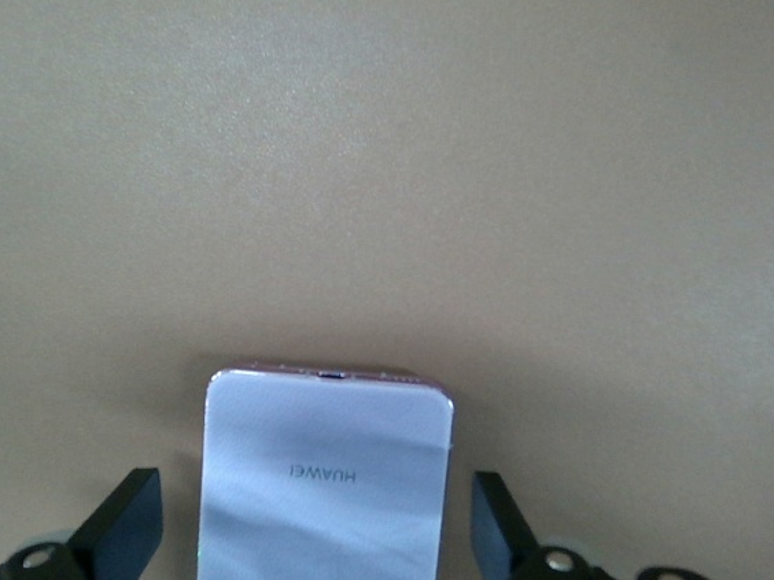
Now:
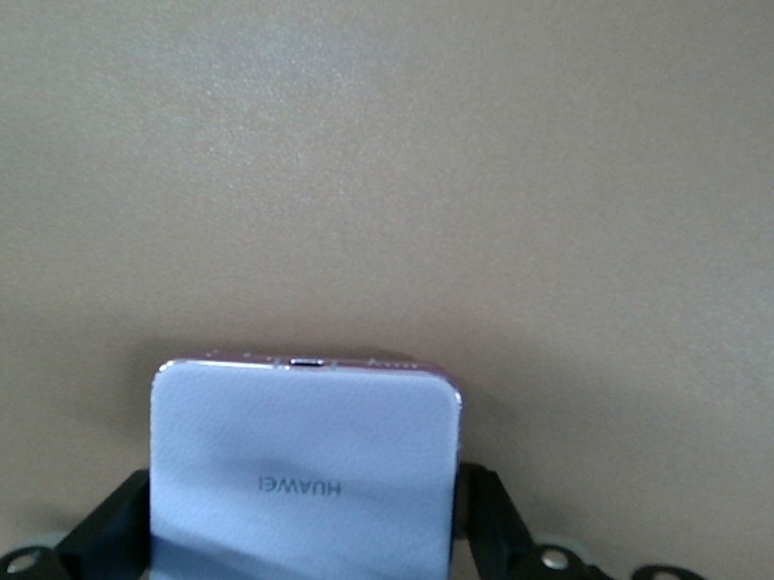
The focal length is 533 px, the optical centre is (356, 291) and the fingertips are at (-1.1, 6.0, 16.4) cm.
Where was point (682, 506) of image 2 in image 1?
[665, 500]
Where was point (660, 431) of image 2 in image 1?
[643, 432]
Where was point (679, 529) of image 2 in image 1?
[663, 521]
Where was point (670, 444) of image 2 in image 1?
[652, 445]
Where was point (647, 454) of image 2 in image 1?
[631, 454]
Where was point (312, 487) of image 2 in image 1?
[332, 474]
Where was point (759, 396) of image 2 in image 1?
[741, 399]
